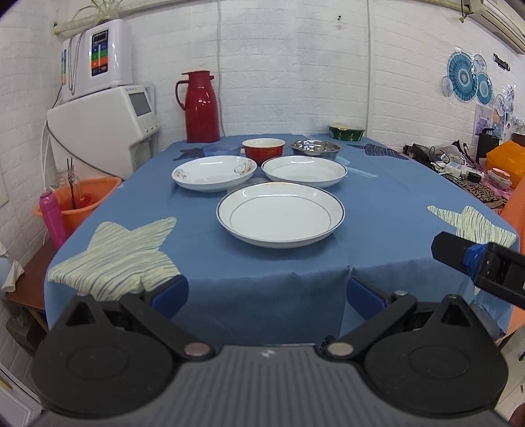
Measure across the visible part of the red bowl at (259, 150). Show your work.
True size ≈ 9.3 cm
Edges: (245, 154), (283, 148)
Apparent size = sqrt((283 - 245)^2 + (154 - 148)^2) = 38 px
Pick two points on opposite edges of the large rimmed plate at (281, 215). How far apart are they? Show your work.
True size ≈ 17.3 cm
Edges: (216, 215), (344, 215)
Apparent size = 344 - 216 = 128 px
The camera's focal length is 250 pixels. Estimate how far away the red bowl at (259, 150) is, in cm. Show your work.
Distance = focal length * true size / apparent size = 250 * 9.3 / 38 = 61.2 cm
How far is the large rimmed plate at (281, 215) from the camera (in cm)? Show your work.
Distance = focal length * true size / apparent size = 250 * 17.3 / 128 = 33.8 cm
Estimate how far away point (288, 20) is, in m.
0.792
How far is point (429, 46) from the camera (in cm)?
84.6
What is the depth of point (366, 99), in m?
0.993
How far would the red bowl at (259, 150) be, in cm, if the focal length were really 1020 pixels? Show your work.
Distance = focal length * true size / apparent size = 1020 * 9.3 / 38 = 249.6 cm
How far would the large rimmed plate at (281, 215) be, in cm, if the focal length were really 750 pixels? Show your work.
Distance = focal length * true size / apparent size = 750 * 17.3 / 128 = 101.4 cm
